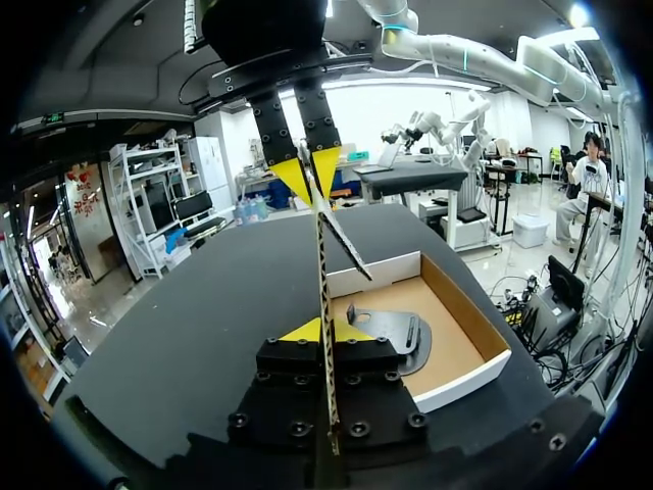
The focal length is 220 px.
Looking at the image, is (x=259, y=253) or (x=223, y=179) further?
(x=223, y=179)

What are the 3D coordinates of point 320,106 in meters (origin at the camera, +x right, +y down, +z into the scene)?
(-0.005, -0.094, 0.131)

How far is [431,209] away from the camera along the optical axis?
1940mm

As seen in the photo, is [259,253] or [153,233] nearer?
[259,253]

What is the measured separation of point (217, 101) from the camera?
4.43 inches

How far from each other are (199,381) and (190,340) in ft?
0.275

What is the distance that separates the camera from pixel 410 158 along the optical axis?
3575 mm

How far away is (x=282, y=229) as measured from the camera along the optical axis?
636mm

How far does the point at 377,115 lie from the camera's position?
4122 mm

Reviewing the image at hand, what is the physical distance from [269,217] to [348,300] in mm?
3883

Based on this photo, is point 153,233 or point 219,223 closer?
point 219,223

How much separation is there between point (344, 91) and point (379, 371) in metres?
5.110

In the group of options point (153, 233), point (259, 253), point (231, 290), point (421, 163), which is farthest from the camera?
point (153, 233)

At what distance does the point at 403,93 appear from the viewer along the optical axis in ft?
12.654

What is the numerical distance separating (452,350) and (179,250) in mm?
3108

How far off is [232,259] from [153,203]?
9.571 feet

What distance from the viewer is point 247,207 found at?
138.21 inches

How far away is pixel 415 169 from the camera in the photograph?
4.723 ft

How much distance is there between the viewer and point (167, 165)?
255.8 cm

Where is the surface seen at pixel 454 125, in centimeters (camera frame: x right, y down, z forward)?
(82.5, -75.1, 108.5)

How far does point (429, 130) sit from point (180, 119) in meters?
4.885

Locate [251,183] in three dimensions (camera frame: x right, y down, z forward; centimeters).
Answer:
(-166.9, -123.7, 438.1)

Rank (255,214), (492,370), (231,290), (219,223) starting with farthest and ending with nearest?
(255,214)
(219,223)
(231,290)
(492,370)
